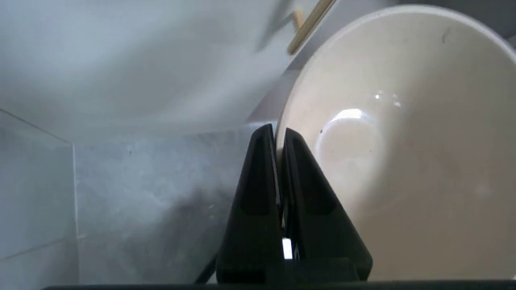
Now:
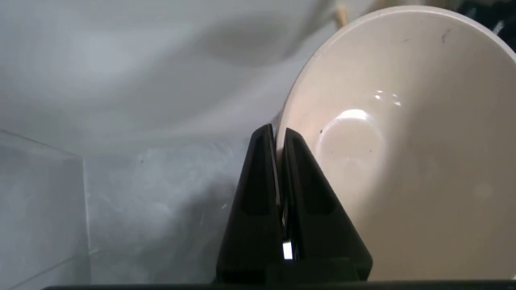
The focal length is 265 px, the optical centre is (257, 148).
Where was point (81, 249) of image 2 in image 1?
[69, 234]
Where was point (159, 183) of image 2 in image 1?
[147, 173]
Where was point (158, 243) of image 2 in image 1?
[145, 231]
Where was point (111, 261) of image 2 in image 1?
[98, 247]
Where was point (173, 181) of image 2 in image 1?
[161, 172]
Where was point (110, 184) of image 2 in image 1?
[100, 173]
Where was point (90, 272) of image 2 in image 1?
[78, 256]
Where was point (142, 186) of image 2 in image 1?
[130, 176]
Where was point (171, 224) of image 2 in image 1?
[158, 213]
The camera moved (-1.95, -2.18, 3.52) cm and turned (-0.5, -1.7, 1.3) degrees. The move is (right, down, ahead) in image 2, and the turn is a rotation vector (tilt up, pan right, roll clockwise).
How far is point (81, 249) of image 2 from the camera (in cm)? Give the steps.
Match in image 1: (69, 234)
Lens distortion: small
Without the rotation = (69, 234) rotated by (0.5, 1.7, -1.3) degrees = (83, 234)
Parallax in y = 234 − 249 = -15 px
Pixels from centre = 234 − 148 = 86 px
Depth = (focal length × move down − pixels from centre × move ahead) ÷ parallax = (265 × (-2.18) − 86 × 3.52) ÷ (-15) = (-577.7 − 302.72) ÷ (-15) = -880.42 ÷ (-15) = 58.7 cm
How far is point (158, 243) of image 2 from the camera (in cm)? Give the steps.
Match in image 1: (145, 231)
Lens distortion: small
Without the rotation = (145, 231) rotated by (0.5, 1.7, -1.3) degrees = (156, 230)
Parallax in y = 230 − 243 = -13 px
Pixels from centre = 230 − 148 = 82 px
Depth = (focal length × move down − pixels from centre × move ahead) ÷ parallax = (265 × (-2.18) − 82 × 3.52) ÷ (-13) = (-577.7 − 288.64) ÷ (-13) = -866.34 ÷ (-13) = 66.6 cm
